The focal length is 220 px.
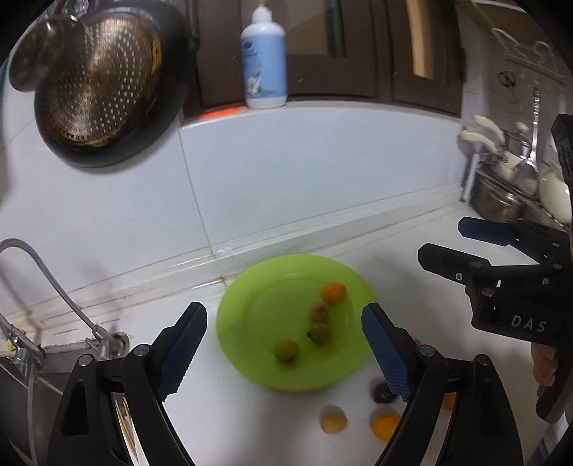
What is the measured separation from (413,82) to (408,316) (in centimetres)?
49.3

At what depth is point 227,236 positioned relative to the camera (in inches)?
13.39

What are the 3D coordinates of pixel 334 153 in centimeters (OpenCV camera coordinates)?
(7.5, -12.6, 33.1)

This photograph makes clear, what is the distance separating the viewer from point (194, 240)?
1.054 ft

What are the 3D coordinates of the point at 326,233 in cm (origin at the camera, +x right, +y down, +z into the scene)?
(7.1, 0.0, 39.6)

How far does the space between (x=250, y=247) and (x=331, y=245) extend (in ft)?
0.500

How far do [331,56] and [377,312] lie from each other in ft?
1.333

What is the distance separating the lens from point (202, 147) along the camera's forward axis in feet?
0.836

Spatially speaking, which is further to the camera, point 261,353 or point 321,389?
point 261,353

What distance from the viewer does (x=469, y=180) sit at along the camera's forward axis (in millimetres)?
486

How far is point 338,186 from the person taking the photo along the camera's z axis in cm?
36.9

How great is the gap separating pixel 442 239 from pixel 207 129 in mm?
492

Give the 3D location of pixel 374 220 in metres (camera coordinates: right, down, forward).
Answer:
(0.178, -0.028, 0.430)

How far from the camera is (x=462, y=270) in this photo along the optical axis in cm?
9.4

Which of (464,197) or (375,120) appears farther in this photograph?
(464,197)

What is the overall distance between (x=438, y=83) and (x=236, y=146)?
557 mm

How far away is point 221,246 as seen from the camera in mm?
345

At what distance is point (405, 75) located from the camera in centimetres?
35.3

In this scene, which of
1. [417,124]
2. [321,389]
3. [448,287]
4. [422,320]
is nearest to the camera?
[321,389]

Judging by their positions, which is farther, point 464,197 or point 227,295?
point 464,197

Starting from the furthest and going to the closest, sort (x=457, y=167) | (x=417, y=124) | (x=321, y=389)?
1. (x=457, y=167)
2. (x=417, y=124)
3. (x=321, y=389)

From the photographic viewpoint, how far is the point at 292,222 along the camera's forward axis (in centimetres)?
37.3

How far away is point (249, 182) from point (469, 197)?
656 mm
